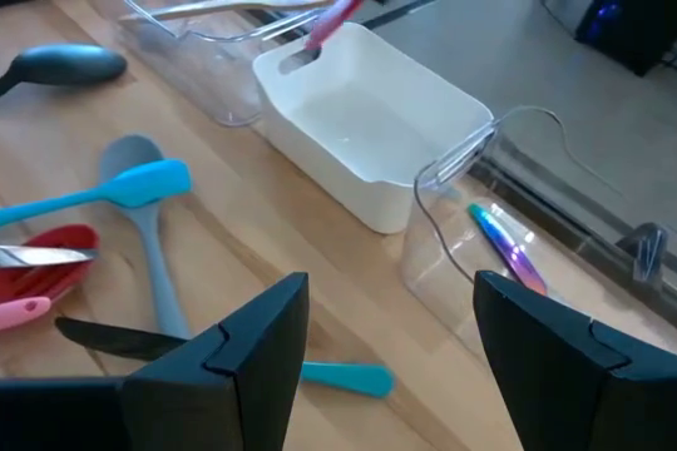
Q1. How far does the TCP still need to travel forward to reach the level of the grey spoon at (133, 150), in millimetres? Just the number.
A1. 262

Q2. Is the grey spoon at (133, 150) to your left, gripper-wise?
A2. Yes

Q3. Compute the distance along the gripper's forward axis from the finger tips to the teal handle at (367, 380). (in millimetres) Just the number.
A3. 139

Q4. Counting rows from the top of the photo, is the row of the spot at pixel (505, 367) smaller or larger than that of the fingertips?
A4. Larger

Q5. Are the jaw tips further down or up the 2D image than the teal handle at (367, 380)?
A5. Up

